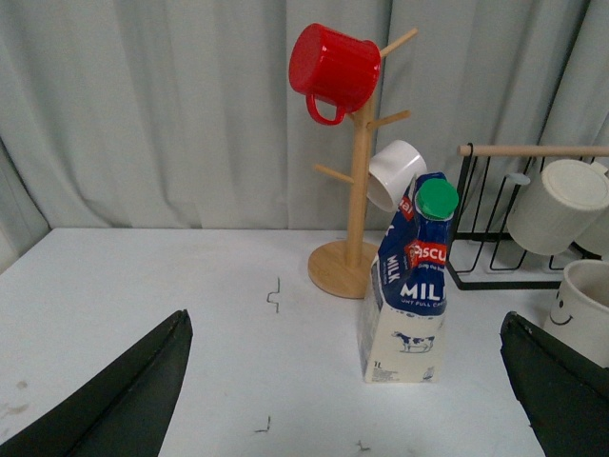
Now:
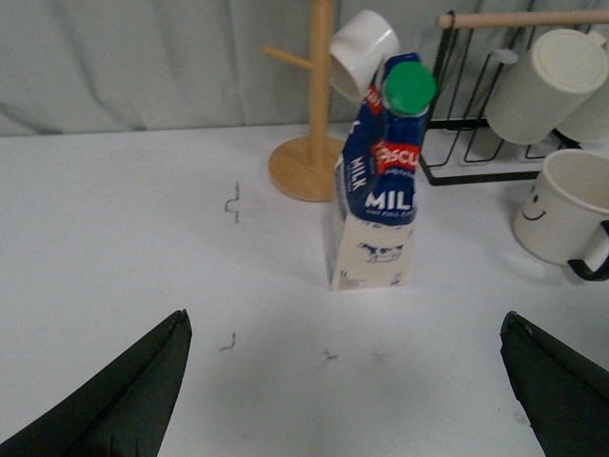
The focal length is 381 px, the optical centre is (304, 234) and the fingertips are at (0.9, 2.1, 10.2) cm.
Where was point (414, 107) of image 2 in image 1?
[442, 212]
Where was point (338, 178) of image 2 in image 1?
[374, 273]
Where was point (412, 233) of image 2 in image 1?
[443, 326]
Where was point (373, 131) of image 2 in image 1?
[406, 233]
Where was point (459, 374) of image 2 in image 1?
out of view
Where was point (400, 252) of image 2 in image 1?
[431, 344]
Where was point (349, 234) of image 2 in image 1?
[384, 323]
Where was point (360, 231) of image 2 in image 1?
[394, 320]
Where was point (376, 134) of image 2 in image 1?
[409, 235]
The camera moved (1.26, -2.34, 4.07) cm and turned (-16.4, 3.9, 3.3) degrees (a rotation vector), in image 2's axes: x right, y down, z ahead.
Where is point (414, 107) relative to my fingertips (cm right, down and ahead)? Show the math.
Match in image 1: (442, 212)
Lens distortion: small, but the point shifts too little to triangulate reliably
Depth by eye ≈ 22.8 cm
Right of the camera = (x − centre x) × depth ÷ focal length = (414 − 304) × 22.8 ÷ 381 = 6.6 cm
Down from the camera = (y − centre y) × depth ÷ focal length = (107 − 234) × 22.8 ÷ 381 = -7.6 cm
From the fingertips = (right, down, depth) − fingertips = (6.6, -7.6, 22.8) − (0.9, 2.1, 10.2) = (5.7, -9.7, 12.6) cm
Is that point where the fingertips would close? no
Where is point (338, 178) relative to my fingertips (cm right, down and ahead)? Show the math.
Match in image 1: (374, 273)
Lens distortion: small
With the camera's turn undone = (374, 273) rotated by (16.4, -3.9, -3.3) degrees = (347, 160)
Parallax in y = 160 − 178 = -18 px
Pixels from centre = 160 − 234 = -74 px
Depth = (focal length × move down − pixels from centre × move ahead) ÷ parallax = (381 × (-2.34) − (-74) × 4.07) ÷ (-18) = (-891.54 − (-301.18)) ÷ (-18) = -590.36 ÷ (-18) = 32.8 cm
Right of the camera = (x − centre x) × depth ÷ focal length = (338 − 304) × 32.8 ÷ 381 = 2.9 cm
Down from the camera = (y − centre y) × depth ÷ focal length = (178 − 234) × 32.8 ÷ 381 = -4.8 cm
From the fingertips = (right, down, depth) − fingertips = (2.9, -4.8, 32.8) − (0.9, 2.1, 10.2) = (2.0, -6.9, 22.6) cm
Is that point where the fingertips would close? no
